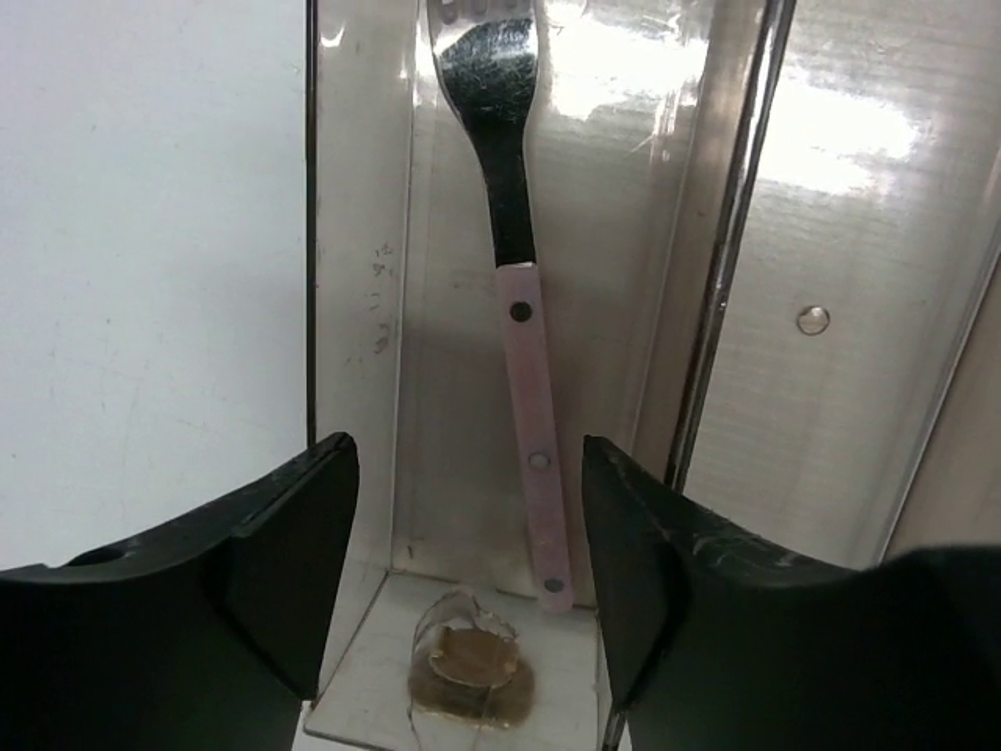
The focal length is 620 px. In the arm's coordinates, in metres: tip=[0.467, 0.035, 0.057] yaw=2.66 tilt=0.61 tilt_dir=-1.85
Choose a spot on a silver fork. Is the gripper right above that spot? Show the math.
Silver fork: pixel (485, 39)
Where the gripper would land: (491, 398)
Error right in the picture ~ 0.002 m
Error up in the picture ~ 0.093 m
Picture right, in the arm's axes = (cos(yaw), sin(yaw)) = (cos(2.66), sin(2.66)) = (-0.886, 0.463)
Picture up, in the arm's axes = (-sin(yaw), cos(yaw)) = (-0.463, -0.886)
Move = error right * picture right + error up * picture up = 0.002 * (-0.886, 0.463) + 0.093 * (-0.463, -0.886) = (-0.045, -0.081) m
New position = tip + move = (0.467, 0.035) + (-0.045, -0.081) = (0.422, -0.046) m
Distance to move = sqrt((-0.045)**2 + (-0.081)**2) = 0.093 m
Lined up (within 0.02 m)? 0.093 >= 0.02, so no
